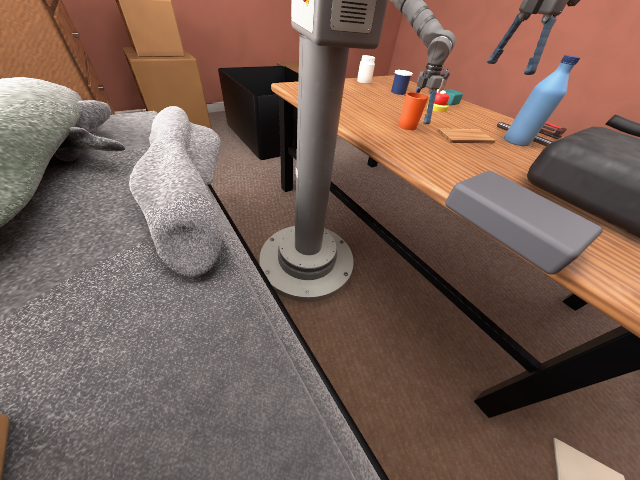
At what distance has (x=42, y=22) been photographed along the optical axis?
47.20 inches

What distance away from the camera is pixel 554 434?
0.960 meters

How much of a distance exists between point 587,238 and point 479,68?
11.325 feet

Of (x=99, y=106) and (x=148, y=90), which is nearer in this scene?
(x=99, y=106)

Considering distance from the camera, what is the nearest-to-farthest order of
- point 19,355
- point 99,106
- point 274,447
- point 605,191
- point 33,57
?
point 274,447, point 19,355, point 605,191, point 99,106, point 33,57

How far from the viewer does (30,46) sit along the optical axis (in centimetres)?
122.4

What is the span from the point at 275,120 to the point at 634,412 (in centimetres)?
262.7

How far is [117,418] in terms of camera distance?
37.9 cm

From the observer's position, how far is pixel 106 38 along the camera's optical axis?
84.29 inches

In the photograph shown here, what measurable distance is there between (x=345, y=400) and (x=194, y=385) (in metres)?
0.750

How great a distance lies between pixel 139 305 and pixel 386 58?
4634mm

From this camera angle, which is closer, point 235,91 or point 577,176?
point 577,176

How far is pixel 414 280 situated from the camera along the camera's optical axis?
1429 millimetres

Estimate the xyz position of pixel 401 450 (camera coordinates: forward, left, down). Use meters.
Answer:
(0.884, -0.292, 0.755)

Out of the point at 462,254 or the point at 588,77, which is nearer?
the point at 462,254

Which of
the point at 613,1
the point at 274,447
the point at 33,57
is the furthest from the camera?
the point at 613,1

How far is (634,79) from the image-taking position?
2.095m

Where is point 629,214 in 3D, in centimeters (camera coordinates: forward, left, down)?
(66.8, -83.8, -6.9)

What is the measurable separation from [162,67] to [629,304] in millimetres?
2920

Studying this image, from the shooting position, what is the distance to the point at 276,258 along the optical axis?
139.2 centimetres

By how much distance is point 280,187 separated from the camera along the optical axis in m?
1.963

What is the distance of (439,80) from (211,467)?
1.315 metres

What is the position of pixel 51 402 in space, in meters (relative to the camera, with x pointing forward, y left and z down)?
(0.386, 0.420, 0.254)
